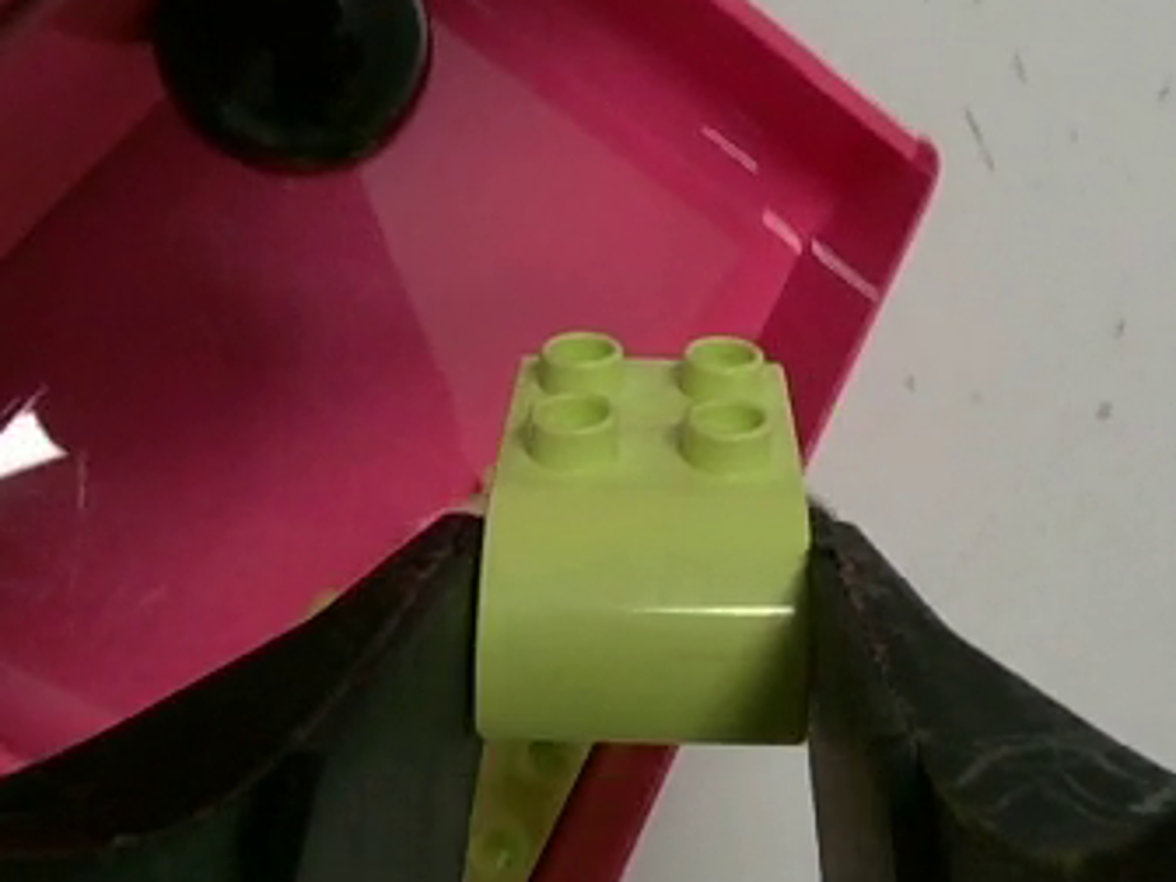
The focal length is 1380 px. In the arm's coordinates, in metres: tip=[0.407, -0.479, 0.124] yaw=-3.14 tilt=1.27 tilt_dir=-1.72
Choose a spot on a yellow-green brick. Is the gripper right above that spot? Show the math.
Yellow-green brick: pixel (645, 540)
Spot straight below the gripper: (645, 549)
Gap right in the picture ≈ -0.006 m
Gap up in the picture ≈ -0.003 m
Picture right, in the arm's axes = (cos(yaw), sin(yaw)) = (cos(-3.14), sin(-3.14)) = (-1.000, -0.002)
Picture up, in the arm's axes = (-sin(yaw), cos(yaw)) = (0.002, -1.000)
Move = gap right × picture right + gap up × picture up = -0.006 × (-1.000, -0.002) + (-0.003) × (0.002, -1.000) = (0.006, 0.003) m
Target = tip + move = (0.407, -0.479) + (0.006, 0.003) = (0.413, -0.476) m
Distance to move = √(0.006² + 0.003²) = 0.007 m
Lined up (within 0.02 m)? 0.007 < 0.02, so yes
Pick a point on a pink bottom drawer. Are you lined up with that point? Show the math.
Pink bottom drawer: pixel (127, 383)
Spot straight below the gripper: (645, 549)
Gap right in the picture ≈ -0.051 m
Gap up in the picture ≈ 0.041 m
Picture right, in the arm's axes = (cos(yaw), sin(yaw)) = (cos(-3.14), sin(-3.14)) = (-1.000, -0.002)
Picture up, in the arm's axes = (-sin(yaw), cos(yaw)) = (0.002, -1.000)
Move = gap right × picture right + gap up × picture up = -0.051 × (-1.000, -0.002) + 0.041 × (0.002, -1.000) = (0.051, -0.041) m
Target = tip + move = (0.407, -0.479) + (0.051, -0.041) = (0.458, -0.520) m
Distance to move = √(0.051² + (-0.041)²) = 0.065 m
Lined up (within 0.02 m)? 0.065 ≥ 0.02, so no
